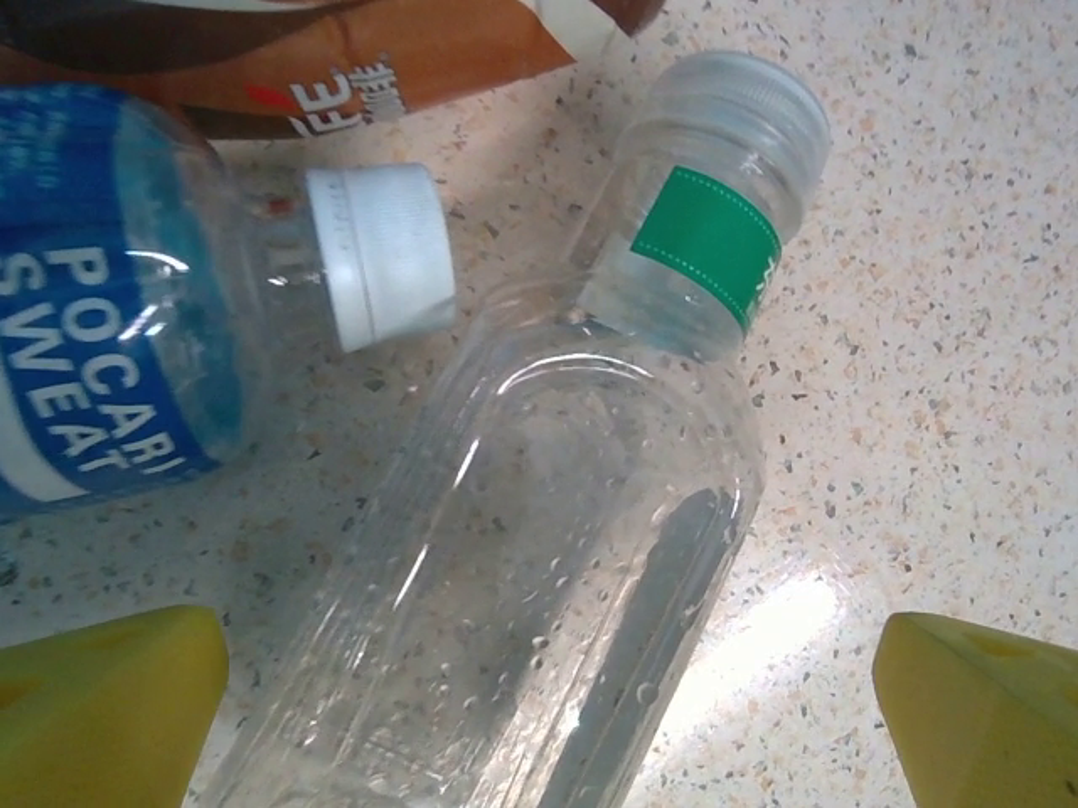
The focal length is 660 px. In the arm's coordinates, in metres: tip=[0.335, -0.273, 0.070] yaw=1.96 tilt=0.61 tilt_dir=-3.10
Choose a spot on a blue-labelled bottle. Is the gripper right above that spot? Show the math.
Blue-labelled bottle: at (100, 337)
Where the gripper would land: (490, 578)
Offset right in the picture: about -0.058 m
Offset up in the picture: about 0.041 m
Picture right, in the arm's axes = (cos(yaw), sin(yaw)) = (cos(1.96), sin(1.96)) = (-0.379, 0.925)
Picture up, in the arm's axes = (-sin(yaw), cos(yaw)) = (-0.925, -0.379)
Move = offset right * picture right + offset up * picture up = -0.058 * (-0.379, 0.925) + 0.041 * (-0.925, -0.379) = (-0.016, -0.069) m
New position = tip + move = (0.335, -0.273) + (-0.016, -0.069) = (0.319, -0.342) m
Distance to move = sqrt((-0.016)^2 + (-0.069)^2) = 0.071 m
Lined up (within 0.02 m)? 0.071 >= 0.02, so no
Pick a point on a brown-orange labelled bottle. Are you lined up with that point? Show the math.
Brown-orange labelled bottle: at (337, 59)
Where the gripper would land: (490, 578)
Offset right in the picture: about -0.033 m
Offset up in the picture: about 0.094 m
Picture right, in the arm's axes = (cos(yaw), sin(yaw)) = (cos(1.96), sin(1.96)) = (-0.379, 0.925)
Picture up, in the arm's axes = (-sin(yaw), cos(yaw)) = (-0.925, -0.379)
Move = offset right * picture right + offset up * picture up = -0.033 * (-0.379, 0.925) + 0.094 * (-0.925, -0.379) = (-0.074, -0.066) m
New position = tip + move = (0.335, -0.273) + (-0.074, -0.066) = (0.261, -0.339) m
Distance to move = sqrt((-0.074)^2 + (-0.066)^2) = 0.099 m
Lined up (within 0.02 m)? 0.099 >= 0.02, so no
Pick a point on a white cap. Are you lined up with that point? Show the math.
White cap: at (379, 253)
Where the gripper would land: (490, 578)
Offset right in the picture: about -0.025 m
Offset up in the picture: about 0.059 m
Picture right, in the arm's axes = (cos(yaw), sin(yaw)) = (cos(1.96), sin(1.96)) = (-0.379, 0.925)
Picture up, in the arm's axes = (-sin(yaw), cos(yaw)) = (-0.925, -0.379)
Move = offset right * picture right + offset up * picture up = -0.025 * (-0.379, 0.925) + 0.059 * (-0.925, -0.379) = (-0.045, -0.045) m
New position = tip + move = (0.335, -0.273) + (-0.045, -0.045) = (0.290, -0.318) m
Distance to move = sqrt((-0.045)^2 + (-0.045)^2) = 0.064 m
Lined up (within 0.02 m)? 0.064 >= 0.02, so no
